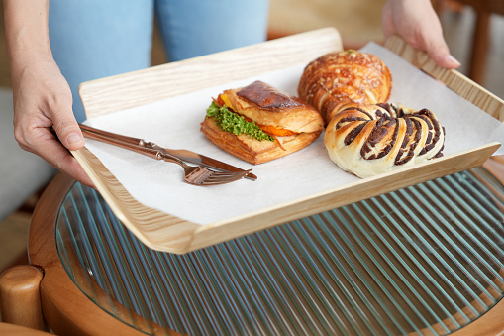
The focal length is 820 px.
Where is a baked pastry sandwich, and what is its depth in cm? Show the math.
Location: (260, 123)
Opposite edges: (203, 121), (323, 126)
Size in the image = √((323 − 203)² + (126 − 121)²) = 120 px
Actual size ≈ 11.5 cm
Depth = focal length × actual size ÷ size in the image = 820 × 11.5 ÷ 120 = 78.6 cm
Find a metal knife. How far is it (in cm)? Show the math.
Location: (172, 152)
Opposite edges: (79, 124), (255, 175)
Size in the image = √((255 − 79)² + (175 − 124)²) = 183 px
Actual size ≈ 16.8 cm
Depth = focal length × actual size ÷ size in the image = 820 × 16.8 ÷ 183 = 75.3 cm
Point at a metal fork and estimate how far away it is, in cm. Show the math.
Location: (188, 169)
Opposite edges: (81, 130), (238, 179)
Size in the image = √((238 − 81)² + (179 − 130)²) = 164 px
Actual size ≈ 14.5 cm
Depth = focal length × actual size ÷ size in the image = 820 × 14.5 ÷ 164 = 72.5 cm
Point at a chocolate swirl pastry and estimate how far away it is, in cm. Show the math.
Location: (381, 138)
Opposite edges: (324, 140), (444, 135)
Size in the image = √((444 − 324)² + (140 − 135)²) = 120 px
Actual size ≈ 10.8 cm
Depth = focal length × actual size ÷ size in the image = 820 × 10.8 ÷ 120 = 73.8 cm
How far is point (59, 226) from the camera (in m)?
0.744
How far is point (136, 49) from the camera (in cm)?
95.2
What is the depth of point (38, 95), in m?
0.718
